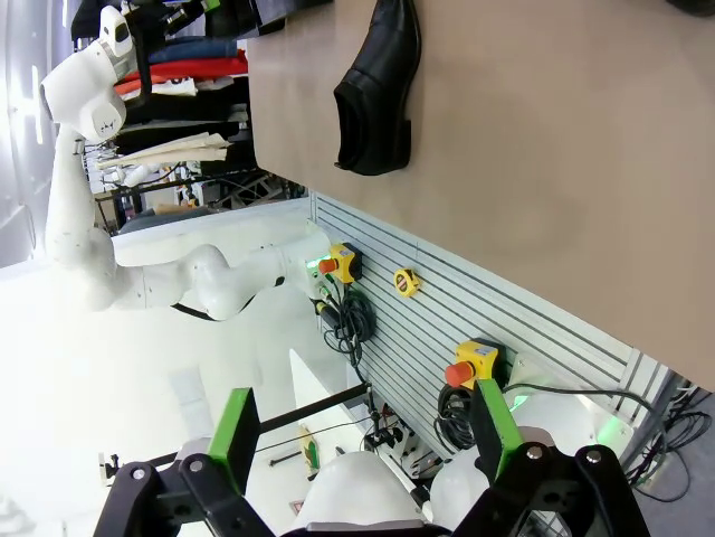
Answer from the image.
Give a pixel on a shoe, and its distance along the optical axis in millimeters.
(380, 84), 471 millimetres
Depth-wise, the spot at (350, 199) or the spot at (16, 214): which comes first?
the spot at (350, 199)
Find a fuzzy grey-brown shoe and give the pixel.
not in frame
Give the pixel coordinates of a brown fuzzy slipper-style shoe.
not in the image
